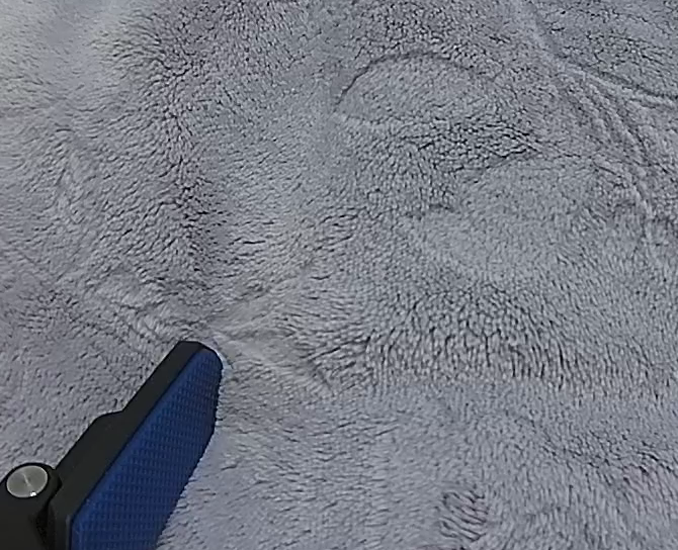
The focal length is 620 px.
depth to pixel (26, 152):
10.6 cm
pixel (2, 294) z-depth:
9.8 cm
depth of pixel (1, 187):
10.4 cm
pixel (610, 448) z distance from camera:
7.6 cm
depth at pixel (564, 265):
8.5 cm
pixel (332, 369) z-depth:
8.9 cm
